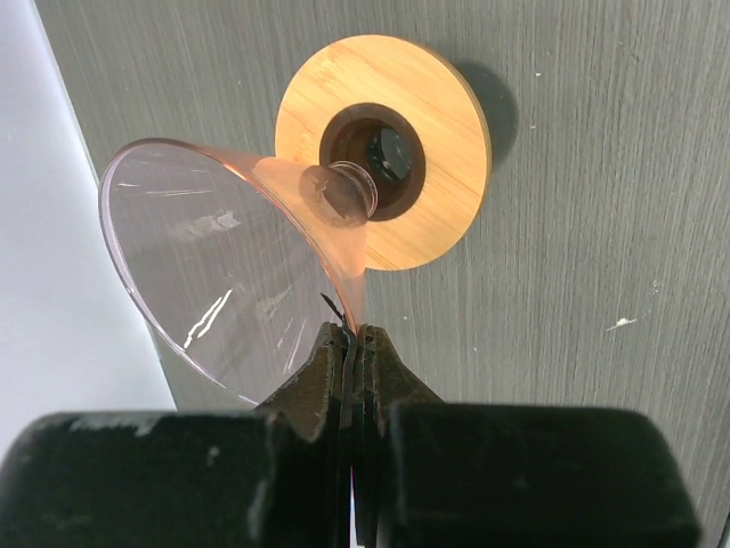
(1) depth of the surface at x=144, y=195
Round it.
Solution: 0.17 meters
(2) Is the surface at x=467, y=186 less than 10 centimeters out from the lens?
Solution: no
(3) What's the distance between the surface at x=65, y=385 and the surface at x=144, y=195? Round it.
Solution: 0.55 meters
